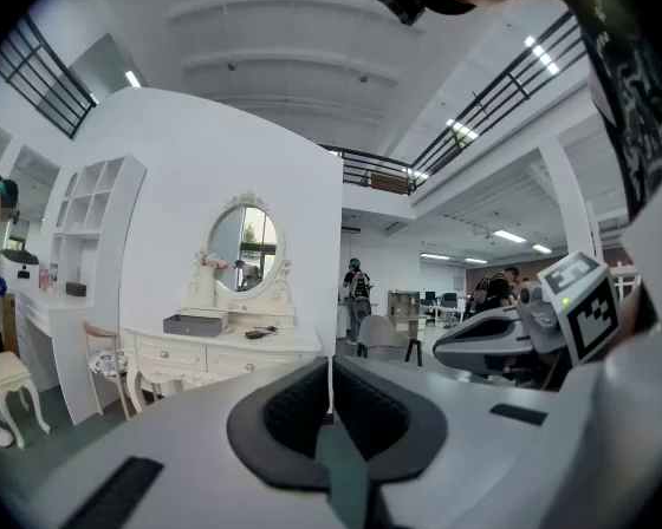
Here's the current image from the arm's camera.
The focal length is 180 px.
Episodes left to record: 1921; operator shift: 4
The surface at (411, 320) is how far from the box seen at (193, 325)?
461 cm

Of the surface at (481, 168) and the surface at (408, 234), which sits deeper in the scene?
The surface at (408, 234)

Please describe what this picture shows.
The picture is a wide-angle view past the dark jaws of a gripper towards a white dressing table with an oval mirror, with white shelving to the left and people in an open work area to the right.

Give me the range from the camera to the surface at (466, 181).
192 cm

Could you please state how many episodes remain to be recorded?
There are 1921 episodes left to record.

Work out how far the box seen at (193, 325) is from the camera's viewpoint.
61 cm

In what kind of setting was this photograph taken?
It was taken indoors, in a large, high-ceilinged space with white walls and railed upper levels.

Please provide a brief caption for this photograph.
Gripper facing a white vanity table

